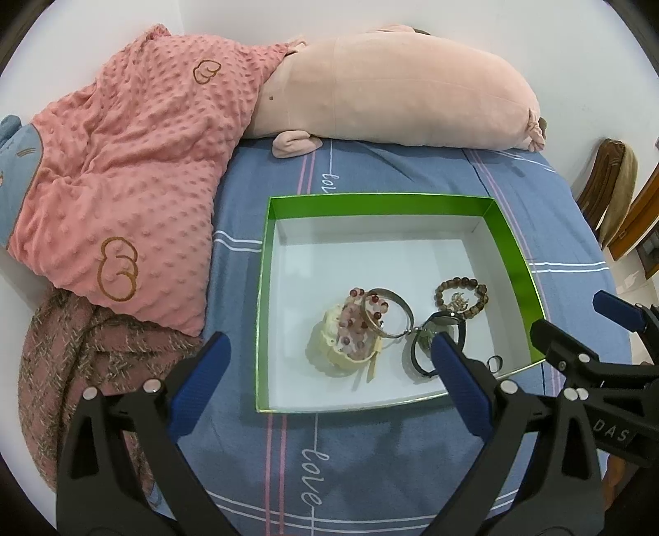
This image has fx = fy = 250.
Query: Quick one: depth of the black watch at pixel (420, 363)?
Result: 23.5 centimeters
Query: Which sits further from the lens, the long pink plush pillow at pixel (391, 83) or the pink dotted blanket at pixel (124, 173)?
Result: the long pink plush pillow
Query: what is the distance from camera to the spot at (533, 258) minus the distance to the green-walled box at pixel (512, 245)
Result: 6.9 centimeters
